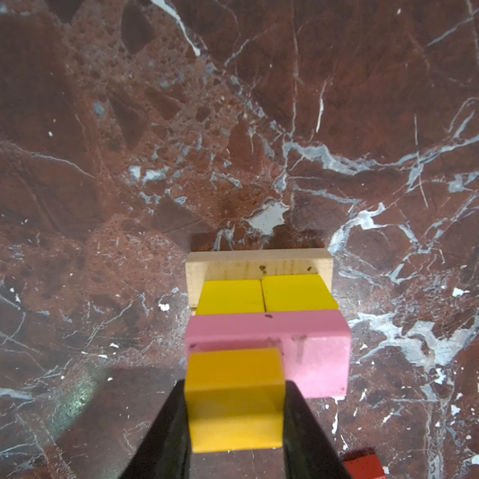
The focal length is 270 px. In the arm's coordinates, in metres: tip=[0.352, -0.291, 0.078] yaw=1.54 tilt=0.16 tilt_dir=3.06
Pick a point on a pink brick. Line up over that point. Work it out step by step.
Pink brick: pixel (311, 350)
Where the gripper would land: (237, 401)
Gap right in the image ≈ 0.028 m
Gap up in the image ≈ 0.013 m
Image right, in the arm's axes = (cos(yaw), sin(yaw)) = (cos(1.54), sin(1.54)) = (0.031, 1.000)
Image up, in the arm's axes = (-sin(yaw), cos(yaw)) = (-1.000, 0.031)
Move = gap right * image right + gap up * image up = 0.028 * (0.031, 1.000) + 0.013 * (-1.000, 0.031) = (-0.012, 0.028) m
New position = tip + move = (0.352, -0.291) + (-0.012, 0.028) = (0.340, -0.263) m
Distance to move = sqrt((-0.012)^2 + 0.028^2) = 0.030 m
Lined up to begin with (within 0.02 m)? 0.030 >= 0.02, so no
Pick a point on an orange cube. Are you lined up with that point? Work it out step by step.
Orange cube: pixel (234, 396)
Where the gripper would land: (237, 401)
Gap right in the image ≈ -0.001 m
Gap up in the image ≈ 0.010 m
Image right, in the arm's axes = (cos(yaw), sin(yaw)) = (cos(1.54), sin(1.54)) = (0.031, 1.000)
Image up, in the arm's axes = (-sin(yaw), cos(yaw)) = (-1.000, 0.031)
Move = gap right * image right + gap up * image up = -0.001 * (0.031, 1.000) + 0.010 * (-1.000, 0.031) = (-0.010, -0.001) m
New position = tip + move = (0.352, -0.291) + (-0.010, -0.001) = (0.342, -0.292) m
Distance to move = sqrt((-0.010)^2 + (-0.001)^2) = 0.010 m
Lined up (within 0.02 m)? 0.010 < 0.02, so yes
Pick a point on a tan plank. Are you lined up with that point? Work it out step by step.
Tan plank: pixel (257, 263)
Where the gripper would land: (237, 401)
Gap right in the image ≈ 0.011 m
Gap up in the image ≈ 0.026 m
Image right, in the arm's axes = (cos(yaw), sin(yaw)) = (cos(1.54), sin(1.54)) = (0.031, 1.000)
Image up, in the arm's axes = (-sin(yaw), cos(yaw)) = (-1.000, 0.031)
Move = gap right * image right + gap up * image up = 0.011 * (0.031, 1.000) + 0.026 * (-1.000, 0.031) = (-0.026, 0.012) m
New position = tip + move = (0.352, -0.291) + (-0.026, 0.012) = (0.326, -0.279) m
Distance to move = sqrt((-0.026)^2 + 0.012^2) = 0.029 m
Lined up (within 0.02 m)? 0.029 >= 0.02, so no
